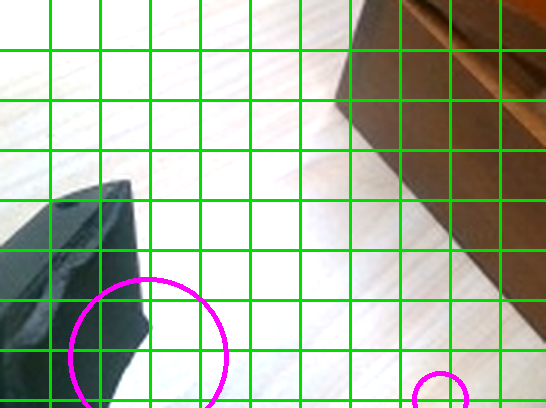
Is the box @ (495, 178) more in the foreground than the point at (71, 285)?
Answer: no
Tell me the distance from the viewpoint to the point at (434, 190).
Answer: 181 millimetres
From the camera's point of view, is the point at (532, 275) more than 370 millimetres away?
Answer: no
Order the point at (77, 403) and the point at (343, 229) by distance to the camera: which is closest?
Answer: the point at (77, 403)
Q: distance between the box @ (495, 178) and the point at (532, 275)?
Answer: 27 millimetres
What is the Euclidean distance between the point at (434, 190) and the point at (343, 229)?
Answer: 28 millimetres
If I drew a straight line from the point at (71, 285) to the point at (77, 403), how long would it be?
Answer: 14 millimetres
